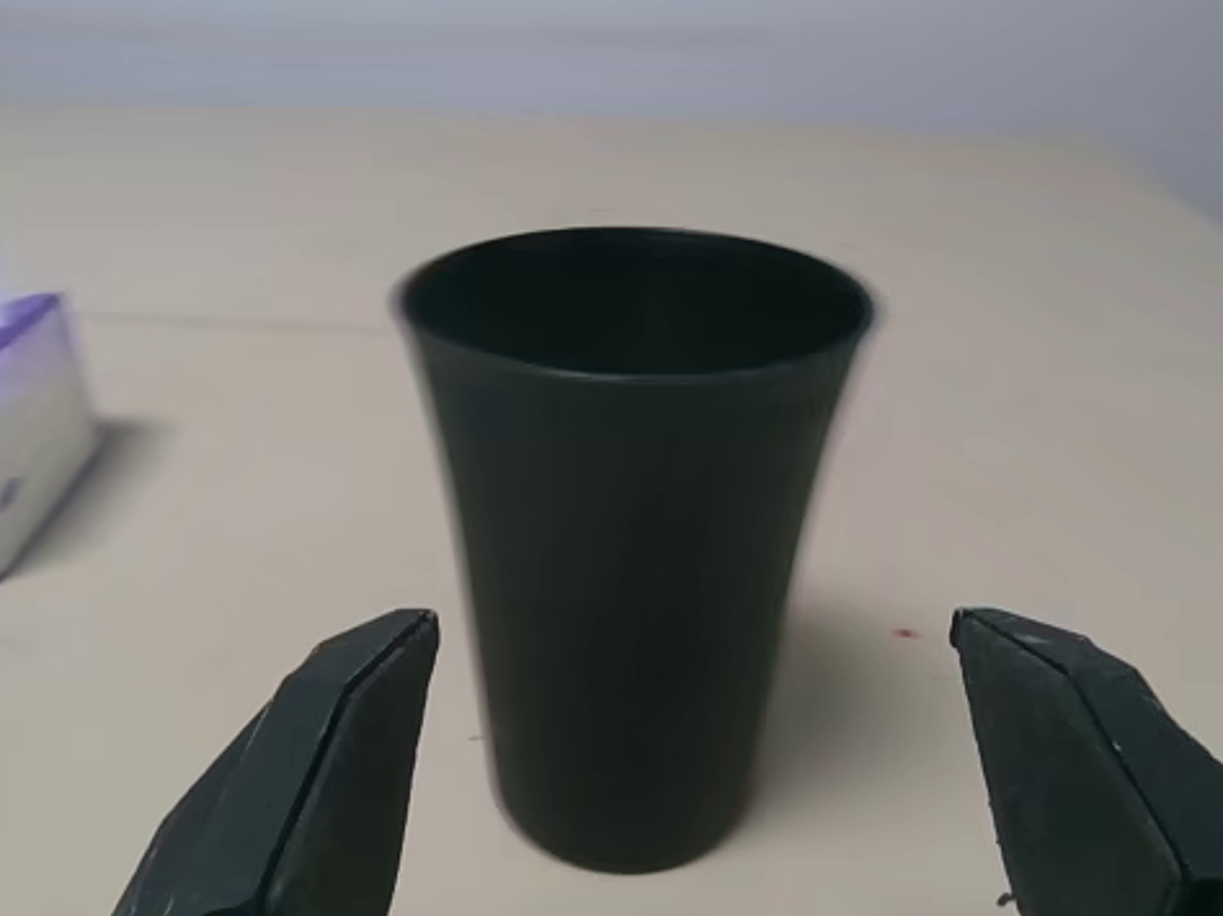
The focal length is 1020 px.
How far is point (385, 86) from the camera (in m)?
1.030
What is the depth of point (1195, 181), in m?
0.986
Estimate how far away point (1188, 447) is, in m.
0.395
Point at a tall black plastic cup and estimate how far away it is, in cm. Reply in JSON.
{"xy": [633, 522], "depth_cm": 16.4}
